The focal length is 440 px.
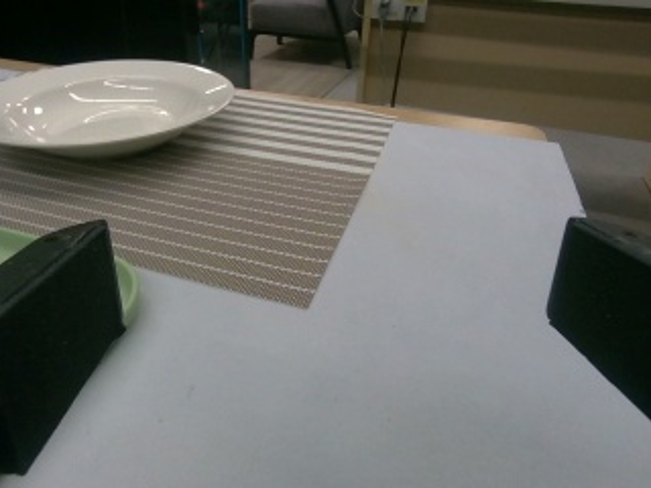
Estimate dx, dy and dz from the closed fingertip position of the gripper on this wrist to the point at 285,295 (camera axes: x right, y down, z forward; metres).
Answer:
(-0.023, 0.020, 0.112)

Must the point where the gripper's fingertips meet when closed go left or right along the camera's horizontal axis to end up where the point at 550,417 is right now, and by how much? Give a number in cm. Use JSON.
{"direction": "right", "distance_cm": 8.4}

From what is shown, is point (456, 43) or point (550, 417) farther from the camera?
point (456, 43)

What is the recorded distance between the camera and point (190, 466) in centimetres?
15.1

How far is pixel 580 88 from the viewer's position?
140.1cm

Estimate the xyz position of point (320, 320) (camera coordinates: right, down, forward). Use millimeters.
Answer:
(-3, 36, 212)

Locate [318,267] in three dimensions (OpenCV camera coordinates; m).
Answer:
(-0.004, 0.013, 0.244)

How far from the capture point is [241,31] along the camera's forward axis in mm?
1987

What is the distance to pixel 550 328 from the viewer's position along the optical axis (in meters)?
0.21

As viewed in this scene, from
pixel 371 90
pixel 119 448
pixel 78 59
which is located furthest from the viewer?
pixel 371 90

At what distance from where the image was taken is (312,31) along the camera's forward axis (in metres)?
3.13

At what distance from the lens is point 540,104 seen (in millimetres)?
1455

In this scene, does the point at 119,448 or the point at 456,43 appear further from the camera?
the point at 456,43

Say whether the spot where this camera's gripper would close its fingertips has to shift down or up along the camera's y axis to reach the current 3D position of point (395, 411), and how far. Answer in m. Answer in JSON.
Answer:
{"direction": "down", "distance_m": 0.059}

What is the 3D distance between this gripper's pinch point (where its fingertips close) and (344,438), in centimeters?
8.2

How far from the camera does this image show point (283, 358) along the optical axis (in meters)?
0.19

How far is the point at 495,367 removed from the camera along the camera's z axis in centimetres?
19.3

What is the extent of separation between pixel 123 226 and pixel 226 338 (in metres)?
0.12

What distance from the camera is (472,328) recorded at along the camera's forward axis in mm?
212

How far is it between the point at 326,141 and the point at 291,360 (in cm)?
24.3

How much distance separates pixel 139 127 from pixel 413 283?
0.28 metres

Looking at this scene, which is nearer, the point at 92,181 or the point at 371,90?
the point at 92,181

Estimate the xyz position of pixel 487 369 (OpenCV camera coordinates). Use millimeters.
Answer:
(69, 54, 193)

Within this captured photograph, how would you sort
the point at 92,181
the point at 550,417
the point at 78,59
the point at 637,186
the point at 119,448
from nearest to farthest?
the point at 119,448 → the point at 550,417 → the point at 92,181 → the point at 78,59 → the point at 637,186

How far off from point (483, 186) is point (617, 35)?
133.6cm

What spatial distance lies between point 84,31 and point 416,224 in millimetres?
1334

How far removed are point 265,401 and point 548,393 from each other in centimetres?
11.5
